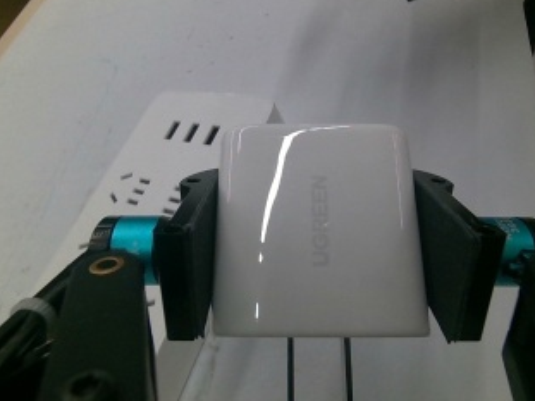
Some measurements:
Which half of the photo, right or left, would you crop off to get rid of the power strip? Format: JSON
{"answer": "left"}
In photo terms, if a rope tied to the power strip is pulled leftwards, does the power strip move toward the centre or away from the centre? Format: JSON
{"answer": "away from the centre"}
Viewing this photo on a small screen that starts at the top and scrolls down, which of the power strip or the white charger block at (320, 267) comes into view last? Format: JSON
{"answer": "the white charger block"}
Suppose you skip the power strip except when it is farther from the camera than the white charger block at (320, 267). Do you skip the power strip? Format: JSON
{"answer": "no"}
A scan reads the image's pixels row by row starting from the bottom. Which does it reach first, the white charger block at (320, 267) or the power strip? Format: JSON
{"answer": "the white charger block"}
